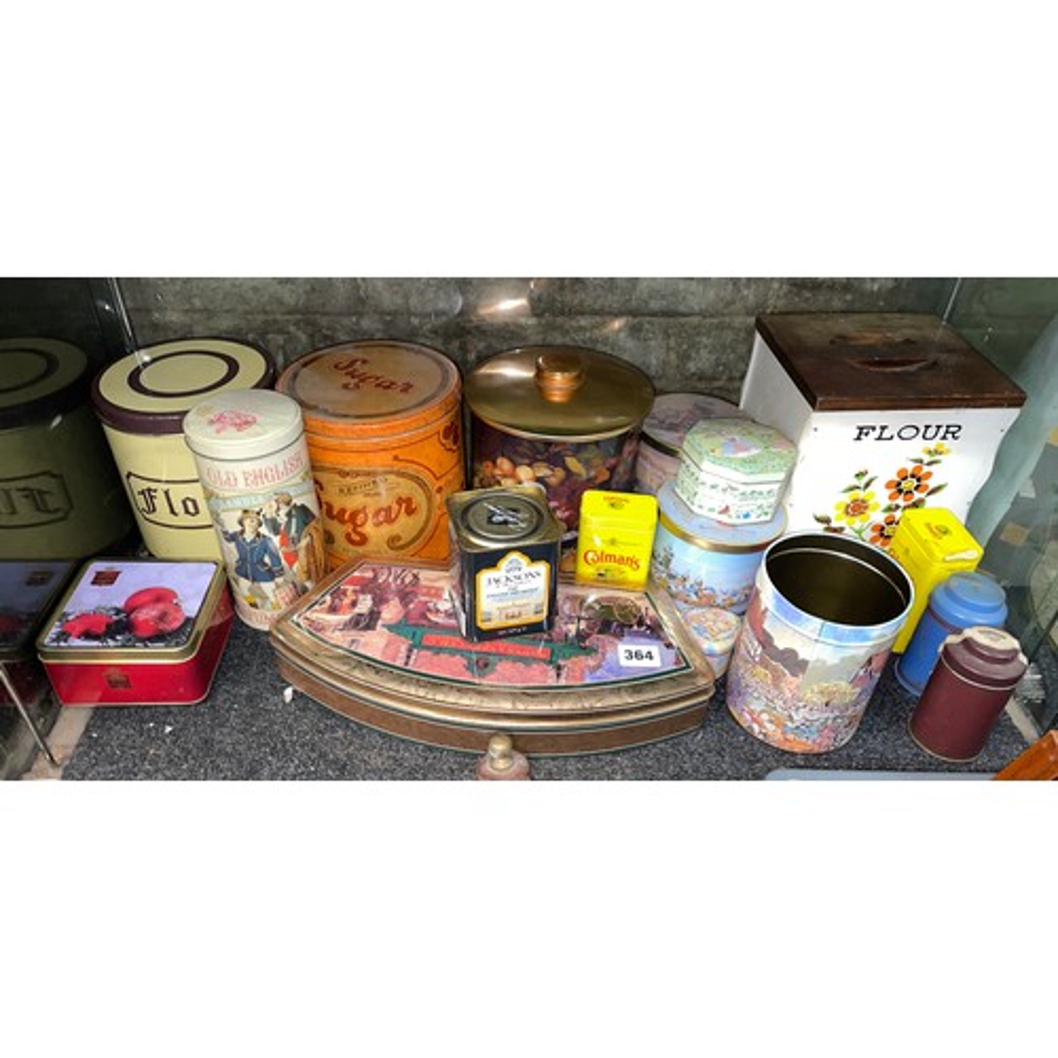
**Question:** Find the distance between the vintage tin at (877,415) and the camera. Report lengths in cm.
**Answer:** I'd say 89.2 centimeters.

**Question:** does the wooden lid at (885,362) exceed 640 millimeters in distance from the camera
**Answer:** Yes

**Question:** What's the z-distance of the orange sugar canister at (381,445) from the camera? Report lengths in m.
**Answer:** It's about 0.917 meters away.

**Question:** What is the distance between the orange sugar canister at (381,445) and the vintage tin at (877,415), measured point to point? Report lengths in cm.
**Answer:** That's roughly 37.1 centimeters.

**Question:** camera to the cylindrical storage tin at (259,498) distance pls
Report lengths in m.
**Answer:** Depth: 0.881 meters.

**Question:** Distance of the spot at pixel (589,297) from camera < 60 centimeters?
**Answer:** No

